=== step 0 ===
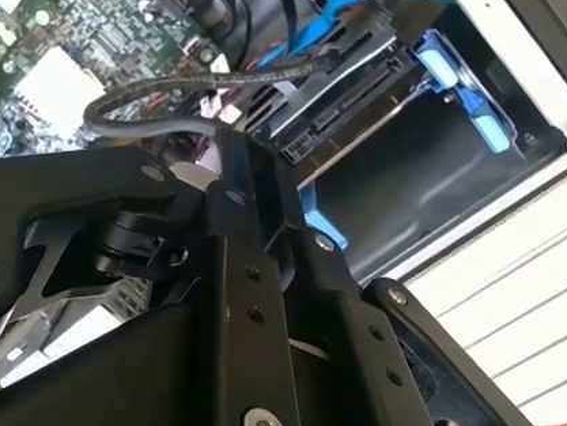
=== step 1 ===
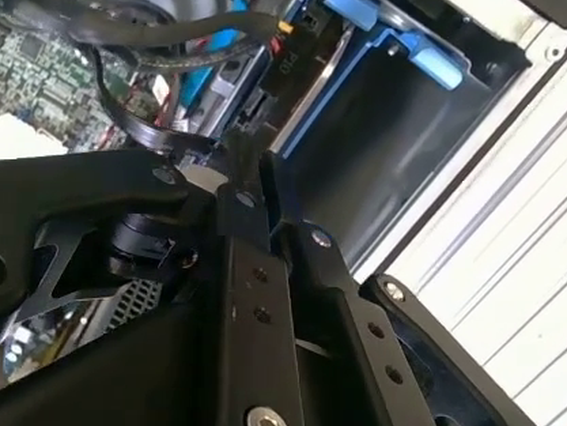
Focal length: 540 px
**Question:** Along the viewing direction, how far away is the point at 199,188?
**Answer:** approximately 4.8 inches

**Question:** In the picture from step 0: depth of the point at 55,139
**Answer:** approximately 13.8 inches

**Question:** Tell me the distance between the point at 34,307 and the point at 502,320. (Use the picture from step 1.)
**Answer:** approximately 14.1 inches

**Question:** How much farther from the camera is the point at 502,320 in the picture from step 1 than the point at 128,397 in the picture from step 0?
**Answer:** 12.4 inches

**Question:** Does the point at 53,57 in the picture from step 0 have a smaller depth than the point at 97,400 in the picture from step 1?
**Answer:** no

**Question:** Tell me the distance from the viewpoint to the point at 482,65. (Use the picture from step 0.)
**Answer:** approximately 7.5 inches

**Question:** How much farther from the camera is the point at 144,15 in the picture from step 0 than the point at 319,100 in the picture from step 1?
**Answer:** 4.0 inches

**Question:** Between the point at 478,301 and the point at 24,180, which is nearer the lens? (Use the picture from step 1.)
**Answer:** the point at 24,180

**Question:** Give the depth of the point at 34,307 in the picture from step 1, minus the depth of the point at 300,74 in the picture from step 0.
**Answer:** -5.4 inches

